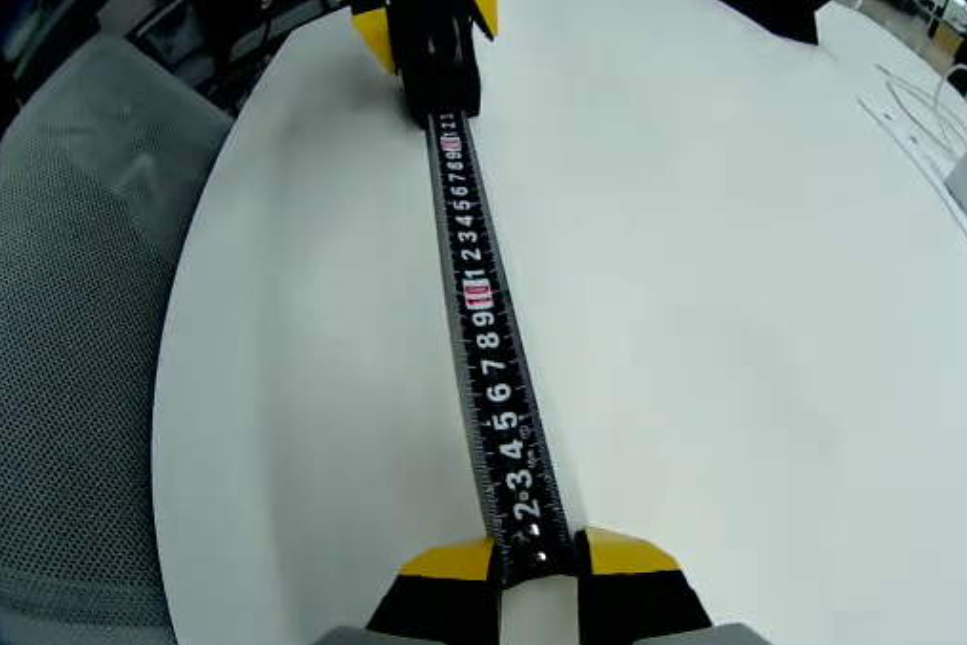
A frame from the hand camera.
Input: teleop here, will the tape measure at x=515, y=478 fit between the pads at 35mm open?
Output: yep
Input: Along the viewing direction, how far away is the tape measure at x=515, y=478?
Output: 123mm
